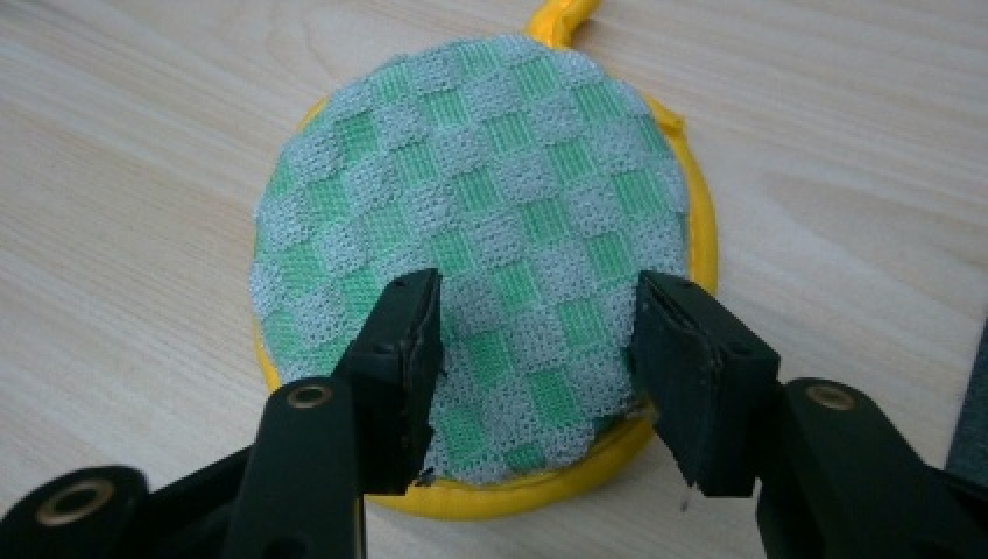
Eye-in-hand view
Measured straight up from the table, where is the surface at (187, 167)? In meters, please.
It's 0.000m up.

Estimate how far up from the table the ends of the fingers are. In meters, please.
I'd estimate 0.026m.

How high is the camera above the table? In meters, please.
It's 0.136m up.

